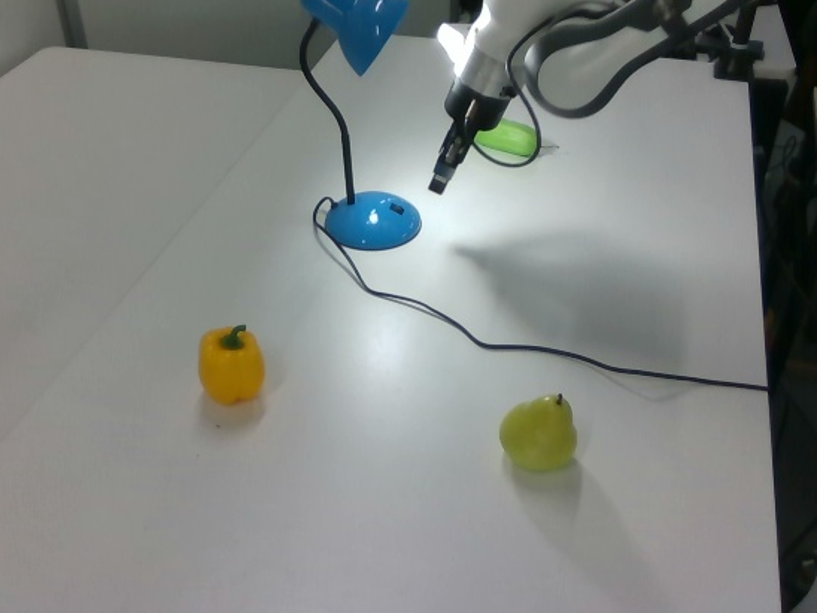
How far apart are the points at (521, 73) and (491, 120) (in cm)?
7.3
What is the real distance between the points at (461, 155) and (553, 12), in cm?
22.8
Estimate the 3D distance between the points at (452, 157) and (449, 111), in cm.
5.7
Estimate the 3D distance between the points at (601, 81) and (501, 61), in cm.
15.1
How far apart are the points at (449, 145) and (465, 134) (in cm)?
2.8
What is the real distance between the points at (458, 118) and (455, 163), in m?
0.06
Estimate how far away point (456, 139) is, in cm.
114.3
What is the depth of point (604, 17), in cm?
98.0
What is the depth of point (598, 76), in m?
0.94
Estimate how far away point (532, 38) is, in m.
1.04
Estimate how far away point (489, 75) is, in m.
1.07
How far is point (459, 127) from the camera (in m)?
1.13
